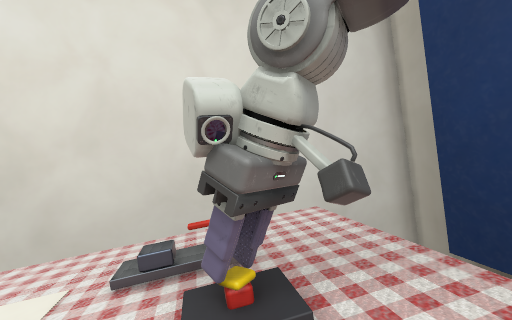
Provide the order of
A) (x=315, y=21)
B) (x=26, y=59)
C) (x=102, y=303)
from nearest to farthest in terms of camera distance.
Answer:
(x=315, y=21) < (x=102, y=303) < (x=26, y=59)

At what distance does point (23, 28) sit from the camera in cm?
105.5

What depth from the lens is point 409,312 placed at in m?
0.25

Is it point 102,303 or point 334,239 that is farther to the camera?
point 334,239

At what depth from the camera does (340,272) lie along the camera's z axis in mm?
349

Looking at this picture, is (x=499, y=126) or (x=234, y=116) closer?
(x=234, y=116)

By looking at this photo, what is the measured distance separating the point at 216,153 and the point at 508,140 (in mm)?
1149

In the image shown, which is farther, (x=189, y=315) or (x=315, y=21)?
(x=189, y=315)

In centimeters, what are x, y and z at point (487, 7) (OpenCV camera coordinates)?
(82.0, -54.0, 88.8)

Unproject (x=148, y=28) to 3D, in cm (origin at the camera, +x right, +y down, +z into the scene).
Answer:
(-50.1, -61.3, 116.9)

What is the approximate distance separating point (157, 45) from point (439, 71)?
1272mm

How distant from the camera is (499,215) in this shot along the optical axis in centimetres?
94.7

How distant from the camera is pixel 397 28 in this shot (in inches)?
56.64

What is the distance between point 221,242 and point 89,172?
3.697ft

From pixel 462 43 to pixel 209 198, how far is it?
1248mm

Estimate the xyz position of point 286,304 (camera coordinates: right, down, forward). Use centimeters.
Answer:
(3.0, 14.0, 24.3)

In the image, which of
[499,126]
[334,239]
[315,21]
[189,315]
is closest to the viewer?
[315,21]

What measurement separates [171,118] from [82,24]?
0.55 meters

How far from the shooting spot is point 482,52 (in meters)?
0.92

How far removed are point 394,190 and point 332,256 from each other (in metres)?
1.28

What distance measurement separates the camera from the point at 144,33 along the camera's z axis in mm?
1165

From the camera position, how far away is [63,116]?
108.7 cm

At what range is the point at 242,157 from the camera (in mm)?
192
